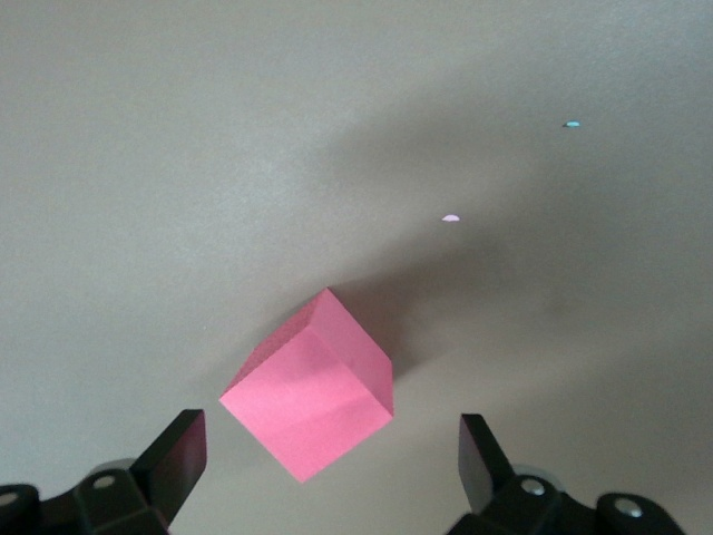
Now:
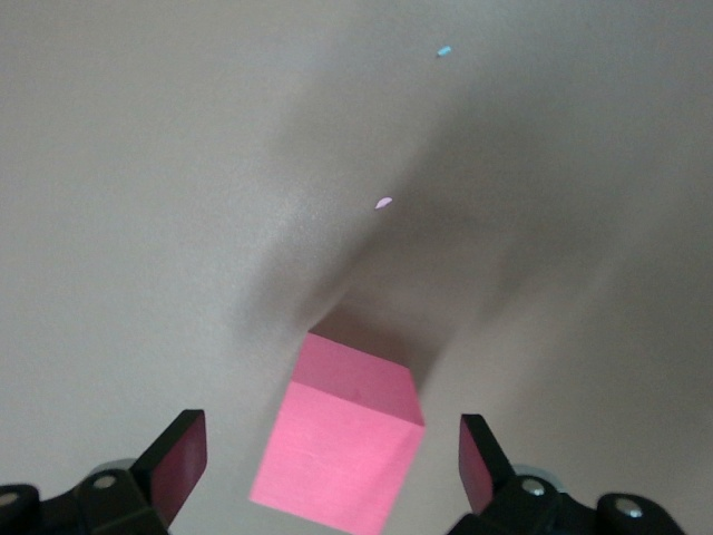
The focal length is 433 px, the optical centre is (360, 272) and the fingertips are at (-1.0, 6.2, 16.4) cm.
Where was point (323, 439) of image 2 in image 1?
[307, 384]
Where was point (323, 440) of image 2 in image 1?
[307, 385]
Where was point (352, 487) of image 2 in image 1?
[308, 433]
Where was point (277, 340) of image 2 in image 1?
[297, 280]
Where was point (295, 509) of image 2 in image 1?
[251, 426]
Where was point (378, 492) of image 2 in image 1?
[325, 447]
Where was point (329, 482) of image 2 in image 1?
[292, 419]
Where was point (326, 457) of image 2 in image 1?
[302, 399]
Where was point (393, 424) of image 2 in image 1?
[370, 401]
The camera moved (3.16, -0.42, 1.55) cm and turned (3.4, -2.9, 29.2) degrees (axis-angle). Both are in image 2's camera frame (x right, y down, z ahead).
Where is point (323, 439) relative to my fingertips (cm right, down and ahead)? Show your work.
Match in image 1: (307, 384)
Lens distortion: small
With the camera's turn undone = (307, 384) rotated by (-3.4, 2.9, -29.2) degrees = (396, 417)
Parallax in x = 396 - 323 = 73 px
Pixels from centre = 396 - 360 = 36 px
Depth = (focal length × move right - pixels from centre × move ahead) / parallax = (433 × 3.16 - 36 × 1.55) / 73 = (1368.28 - 55.8) / 73 = 1312.48 / 73 = 18.0 cm
Right of the camera = (x - centre x) × depth / focal length = (323 - 360) × 18.0 / 433 = -1.5 cm
Down from the camera = (y - centre y) × depth / focal length = (439 - 272) × 18.0 / 433 = 6.9 cm
Offset = (right, down, depth) - fingertips = (-1.5, 6.9, 18.0) - (-1.0, 6.2, 16.4) = (-0.5, 0.7, 1.6) cm
Would closing now pinch that exact spot? maybe
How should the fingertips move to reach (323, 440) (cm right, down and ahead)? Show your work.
Match in image 1: (307, 385)
Lens distortion: small
With the camera's turn undone = (307, 385) rotated by (-3.4, 2.9, -29.2) degrees = (397, 418)
Parallax in x = 397 - 323 = 74 px
Pixels from centre = 397 - 360 = 37 px
Depth = (focal length × move right - pixels from centre × move ahead) / parallax = (433 × 3.16 - 37 × 1.55) / 74 = (1368.28 - 57.35) / 74 = 1310.93 / 74 = 17.7 cm
Right of the camera = (x - centre x) × depth / focal length = (323 - 360) × 17.7 / 433 = -1.5 cm
Down from the camera = (y - centre y) × depth / focal length = (440 - 272) × 17.7 / 433 = 6.9 cm
Offset = (right, down, depth) - fingertips = (-1.5, 6.9, 17.7) - (-1.0, 6.2, 16.4) = (-0.5, 0.7, 1.3) cm
Would closing now pinch that exact spot? maybe
